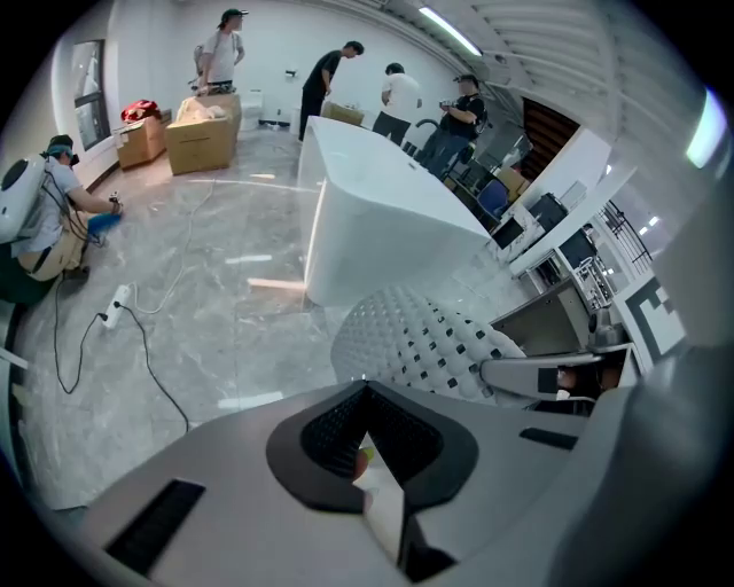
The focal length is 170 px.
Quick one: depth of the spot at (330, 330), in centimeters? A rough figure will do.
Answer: 79 cm
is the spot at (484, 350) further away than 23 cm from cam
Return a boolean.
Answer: False
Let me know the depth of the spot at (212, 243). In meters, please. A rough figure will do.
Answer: 0.76 m
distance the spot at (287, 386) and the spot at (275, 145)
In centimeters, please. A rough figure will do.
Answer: 281 cm
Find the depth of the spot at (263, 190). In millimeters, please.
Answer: 1134 mm
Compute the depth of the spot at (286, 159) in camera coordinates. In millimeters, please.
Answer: 1548 mm
